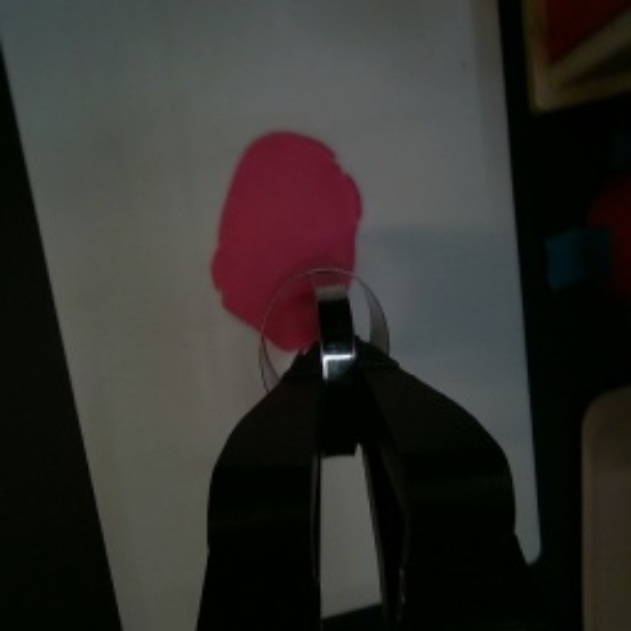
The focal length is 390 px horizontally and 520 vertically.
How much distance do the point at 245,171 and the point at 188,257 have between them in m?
0.049

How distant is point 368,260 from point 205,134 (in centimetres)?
10.7

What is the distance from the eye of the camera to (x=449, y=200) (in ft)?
0.751

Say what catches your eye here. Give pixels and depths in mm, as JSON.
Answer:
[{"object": "white cutting board", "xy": [149, 370], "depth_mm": 224}, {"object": "red dough", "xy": [292, 223], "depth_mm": 223}]

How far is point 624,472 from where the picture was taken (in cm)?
25.4

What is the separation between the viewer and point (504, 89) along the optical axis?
0.741 feet

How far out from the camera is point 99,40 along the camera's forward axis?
207 mm

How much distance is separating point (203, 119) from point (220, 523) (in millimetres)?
187

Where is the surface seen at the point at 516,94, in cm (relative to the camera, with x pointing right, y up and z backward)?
(12.1, 9.9, -22.7)

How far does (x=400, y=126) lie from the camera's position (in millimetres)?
223

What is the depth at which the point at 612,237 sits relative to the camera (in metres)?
0.225

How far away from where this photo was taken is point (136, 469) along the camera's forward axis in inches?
9.02

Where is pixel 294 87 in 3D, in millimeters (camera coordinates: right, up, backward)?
(-10, 97, -217)

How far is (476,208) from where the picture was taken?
0.231 m

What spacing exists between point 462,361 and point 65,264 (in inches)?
9.32
